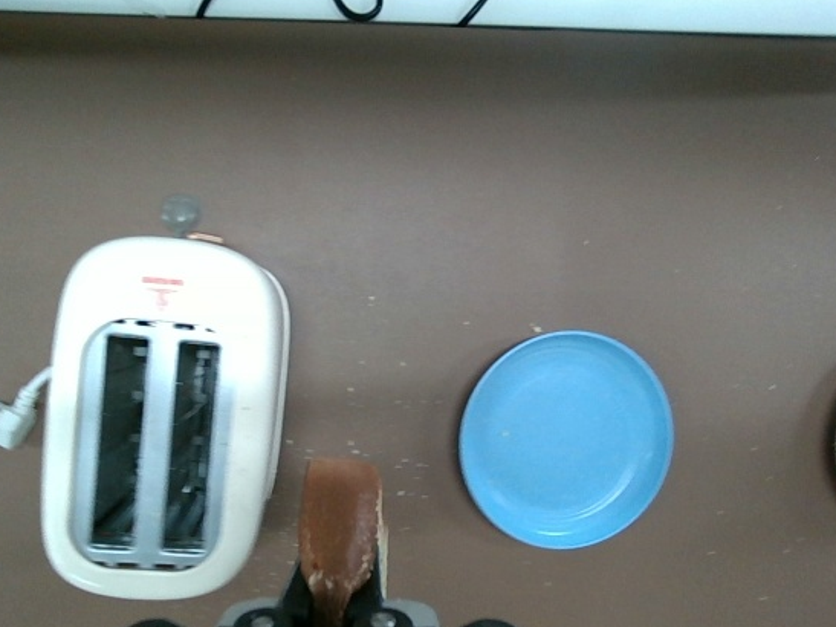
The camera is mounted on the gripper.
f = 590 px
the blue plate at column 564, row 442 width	20 cm
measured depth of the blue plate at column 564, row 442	55 cm
